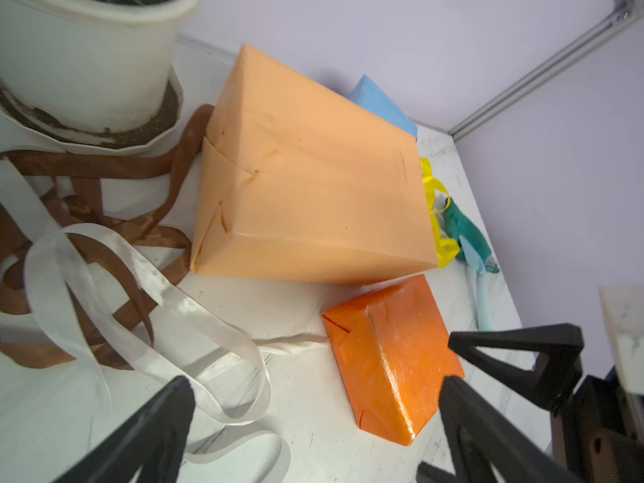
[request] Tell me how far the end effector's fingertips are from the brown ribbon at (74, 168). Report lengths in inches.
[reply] 11.5
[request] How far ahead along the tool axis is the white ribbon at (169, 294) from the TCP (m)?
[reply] 0.147
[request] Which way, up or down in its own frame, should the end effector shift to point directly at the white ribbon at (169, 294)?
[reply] down
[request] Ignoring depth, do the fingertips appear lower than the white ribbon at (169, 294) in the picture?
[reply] yes
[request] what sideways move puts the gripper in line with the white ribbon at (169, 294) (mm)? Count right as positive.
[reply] -146
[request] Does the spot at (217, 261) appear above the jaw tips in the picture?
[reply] yes
